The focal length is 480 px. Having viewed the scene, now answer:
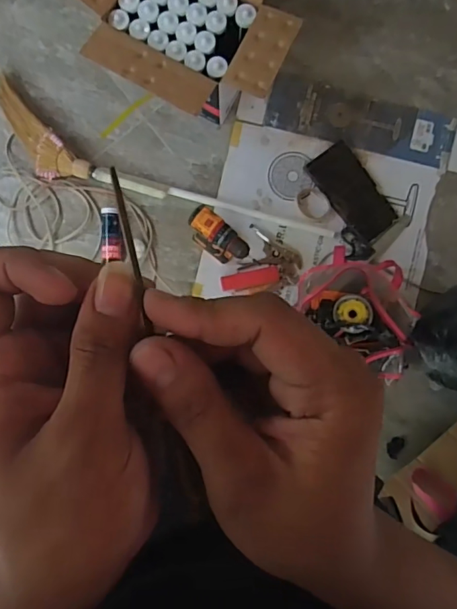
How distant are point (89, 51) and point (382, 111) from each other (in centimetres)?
77.2

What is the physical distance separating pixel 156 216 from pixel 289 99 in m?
0.479

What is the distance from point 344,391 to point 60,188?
4.144 feet

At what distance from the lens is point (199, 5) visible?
108.8 cm

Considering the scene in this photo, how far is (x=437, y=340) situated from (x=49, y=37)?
1268mm

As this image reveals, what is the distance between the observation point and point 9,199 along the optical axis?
1.275 meters

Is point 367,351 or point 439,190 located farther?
point 439,190

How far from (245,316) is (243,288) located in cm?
111.5

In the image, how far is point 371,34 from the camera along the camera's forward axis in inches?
52.60

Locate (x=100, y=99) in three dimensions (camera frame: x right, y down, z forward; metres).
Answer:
(-0.343, -0.550, 1.288)

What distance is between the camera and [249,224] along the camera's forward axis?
1.286m

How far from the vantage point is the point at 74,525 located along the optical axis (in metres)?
0.158

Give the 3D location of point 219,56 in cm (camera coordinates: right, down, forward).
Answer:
(-2.0, -56.1, 108.7)

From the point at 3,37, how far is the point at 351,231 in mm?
1068

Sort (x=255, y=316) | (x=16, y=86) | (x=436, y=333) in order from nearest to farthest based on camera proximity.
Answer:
(x=255, y=316) → (x=436, y=333) → (x=16, y=86)

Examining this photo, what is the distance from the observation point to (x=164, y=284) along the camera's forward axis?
4.239 ft

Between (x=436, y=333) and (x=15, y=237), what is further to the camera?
(x=15, y=237)

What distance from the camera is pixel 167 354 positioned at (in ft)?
0.546

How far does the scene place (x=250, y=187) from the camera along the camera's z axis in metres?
1.300

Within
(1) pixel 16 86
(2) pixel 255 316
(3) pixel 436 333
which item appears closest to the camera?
(2) pixel 255 316

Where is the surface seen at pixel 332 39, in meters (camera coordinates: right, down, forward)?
(0.279, -0.714, 1.295)

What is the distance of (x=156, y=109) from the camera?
1.291 meters

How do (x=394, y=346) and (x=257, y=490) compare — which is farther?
(x=394, y=346)
